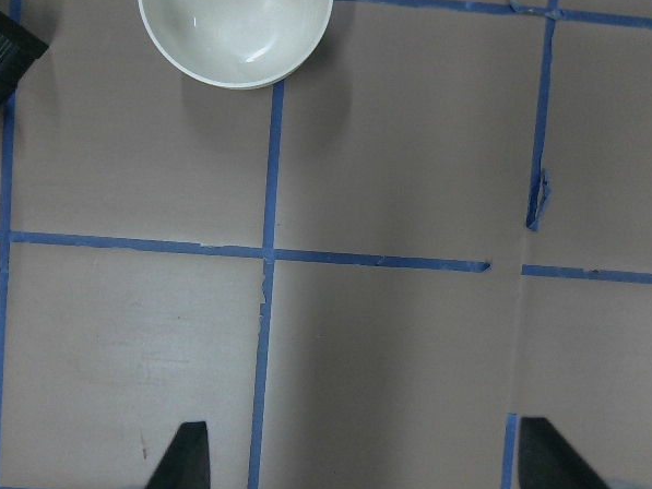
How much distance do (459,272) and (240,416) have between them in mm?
245

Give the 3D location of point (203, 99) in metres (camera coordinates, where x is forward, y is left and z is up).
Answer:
(0.459, 0.111, 0.131)

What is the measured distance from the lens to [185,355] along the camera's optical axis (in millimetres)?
467

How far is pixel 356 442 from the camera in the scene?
0.48 metres

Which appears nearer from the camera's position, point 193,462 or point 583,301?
point 193,462

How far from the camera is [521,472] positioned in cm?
14.3

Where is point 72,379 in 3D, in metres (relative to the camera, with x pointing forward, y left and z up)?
(0.463, 0.233, -0.124)

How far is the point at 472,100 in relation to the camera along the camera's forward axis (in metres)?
0.47

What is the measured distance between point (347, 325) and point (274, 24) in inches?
11.00

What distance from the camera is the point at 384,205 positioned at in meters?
0.47

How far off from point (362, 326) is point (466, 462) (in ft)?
0.54

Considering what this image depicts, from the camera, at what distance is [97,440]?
466mm

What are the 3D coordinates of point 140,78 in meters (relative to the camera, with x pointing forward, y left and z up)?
(0.455, 0.167, 0.150)

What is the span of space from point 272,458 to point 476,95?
0.39 m

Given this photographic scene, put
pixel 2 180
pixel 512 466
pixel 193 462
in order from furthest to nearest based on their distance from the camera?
1. pixel 512 466
2. pixel 2 180
3. pixel 193 462

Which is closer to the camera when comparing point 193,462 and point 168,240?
point 193,462

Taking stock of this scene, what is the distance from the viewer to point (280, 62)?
1.411 feet

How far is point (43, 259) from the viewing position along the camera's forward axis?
0.46m

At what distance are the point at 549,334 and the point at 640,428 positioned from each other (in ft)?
0.43

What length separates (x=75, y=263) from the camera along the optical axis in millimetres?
459

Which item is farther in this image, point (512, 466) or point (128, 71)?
point (512, 466)

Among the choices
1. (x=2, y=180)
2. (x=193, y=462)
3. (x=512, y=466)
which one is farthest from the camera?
(x=512, y=466)

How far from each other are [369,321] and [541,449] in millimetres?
345
